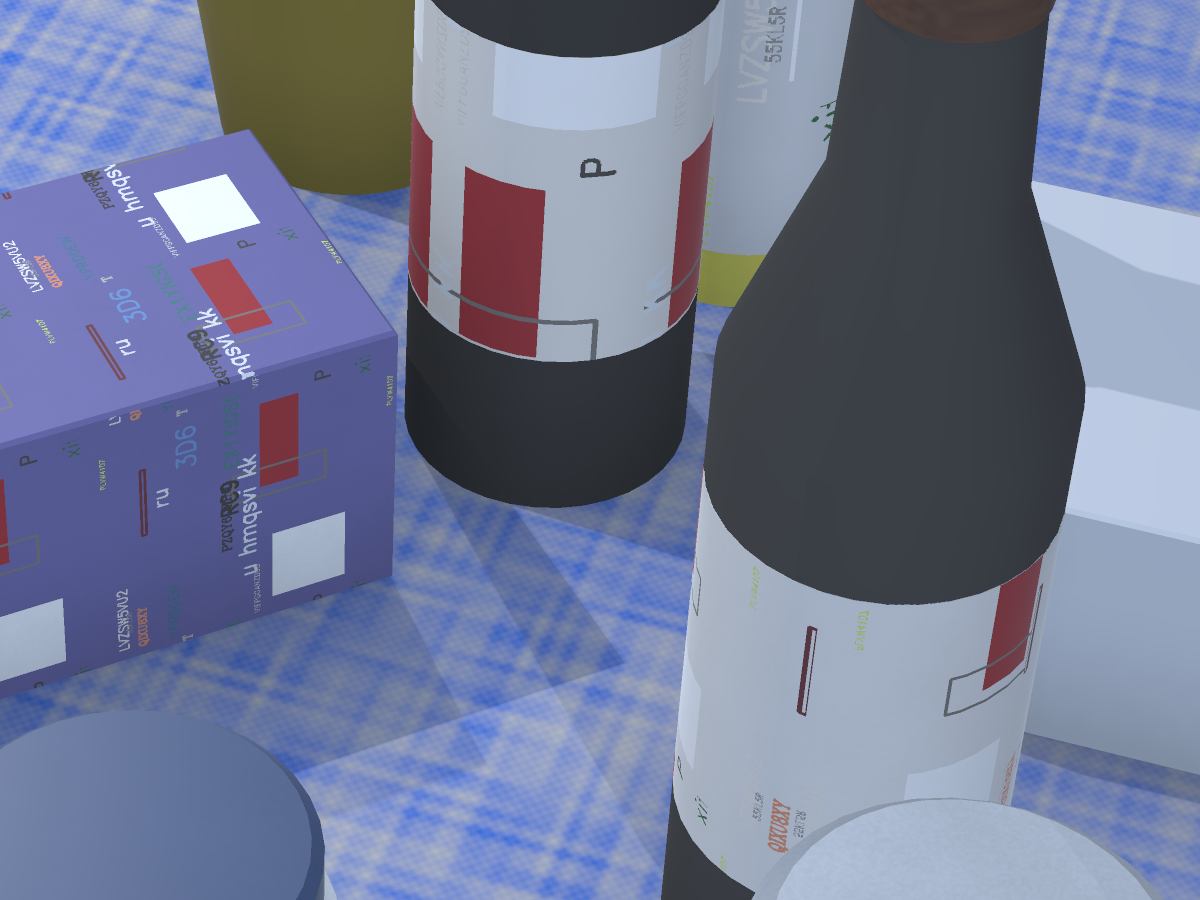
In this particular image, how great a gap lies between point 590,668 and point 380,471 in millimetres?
57

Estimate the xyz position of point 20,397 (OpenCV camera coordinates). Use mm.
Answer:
(-108, -10, 701)

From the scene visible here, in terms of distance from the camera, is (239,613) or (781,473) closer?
(781,473)

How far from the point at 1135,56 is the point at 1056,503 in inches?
12.93

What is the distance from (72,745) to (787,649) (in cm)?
11.6

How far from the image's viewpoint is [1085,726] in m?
0.735

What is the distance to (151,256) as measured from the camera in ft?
2.405

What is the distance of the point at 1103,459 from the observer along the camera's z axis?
0.712 m

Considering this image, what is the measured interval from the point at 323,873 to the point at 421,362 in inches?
8.47

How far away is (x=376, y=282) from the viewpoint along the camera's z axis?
0.834m

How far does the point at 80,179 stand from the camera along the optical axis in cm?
75.0

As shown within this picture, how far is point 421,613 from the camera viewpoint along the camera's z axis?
2.485ft

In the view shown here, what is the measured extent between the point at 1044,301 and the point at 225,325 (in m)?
0.193

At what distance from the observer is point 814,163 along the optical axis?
0.812m

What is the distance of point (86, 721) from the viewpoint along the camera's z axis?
1.954 feet

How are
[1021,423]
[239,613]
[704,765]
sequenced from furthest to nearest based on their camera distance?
[239,613] → [704,765] → [1021,423]

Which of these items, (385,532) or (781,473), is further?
(385,532)

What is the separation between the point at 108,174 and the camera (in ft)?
2.465

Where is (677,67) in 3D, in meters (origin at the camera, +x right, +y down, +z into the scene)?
(0.015, -0.073, 0.717)

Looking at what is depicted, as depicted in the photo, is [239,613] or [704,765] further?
[239,613]

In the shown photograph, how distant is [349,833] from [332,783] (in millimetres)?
13

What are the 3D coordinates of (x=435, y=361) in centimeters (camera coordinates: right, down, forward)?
(-3.4, -1.8, 77.1)

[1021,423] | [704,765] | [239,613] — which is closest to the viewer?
[1021,423]
